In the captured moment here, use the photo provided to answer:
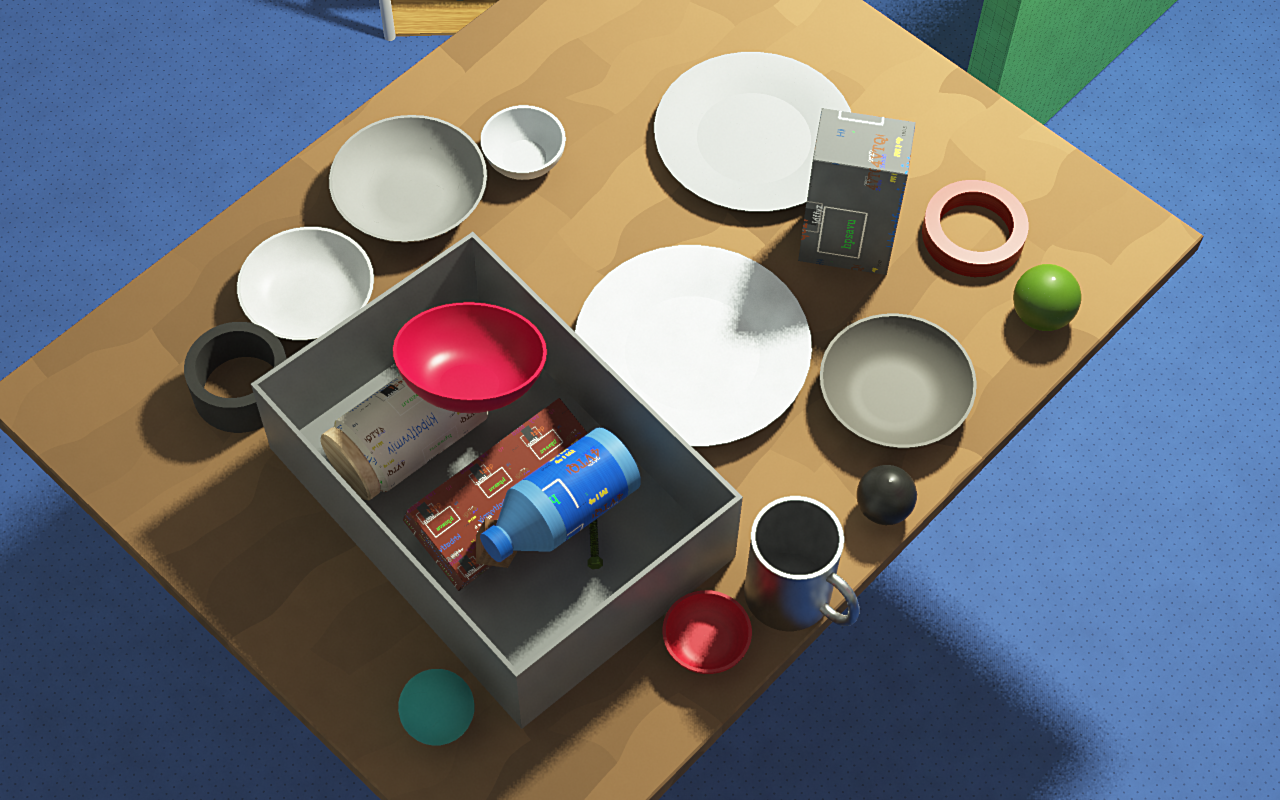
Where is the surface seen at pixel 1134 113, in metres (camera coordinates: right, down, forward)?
(0.750, -0.435, 3.017)

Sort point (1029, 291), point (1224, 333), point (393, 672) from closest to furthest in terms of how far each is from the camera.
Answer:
point (393, 672)
point (1029, 291)
point (1224, 333)

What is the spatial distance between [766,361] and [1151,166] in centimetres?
122.6

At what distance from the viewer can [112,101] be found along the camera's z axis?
3.004m

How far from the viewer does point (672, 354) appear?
1973mm

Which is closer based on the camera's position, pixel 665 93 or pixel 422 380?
pixel 422 380

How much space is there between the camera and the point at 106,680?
252.9 cm

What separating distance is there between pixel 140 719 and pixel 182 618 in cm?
14.4

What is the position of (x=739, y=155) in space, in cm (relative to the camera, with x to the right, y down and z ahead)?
(10.5, -25.8, 210.0)

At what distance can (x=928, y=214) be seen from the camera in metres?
2.039

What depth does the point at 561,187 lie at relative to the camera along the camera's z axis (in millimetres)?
2080

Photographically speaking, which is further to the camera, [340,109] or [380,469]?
[340,109]

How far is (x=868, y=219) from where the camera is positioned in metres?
1.954

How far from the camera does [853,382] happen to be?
1958 mm

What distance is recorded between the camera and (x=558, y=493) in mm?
1750

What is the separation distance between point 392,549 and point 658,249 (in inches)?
17.77

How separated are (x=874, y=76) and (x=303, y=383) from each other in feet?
2.377

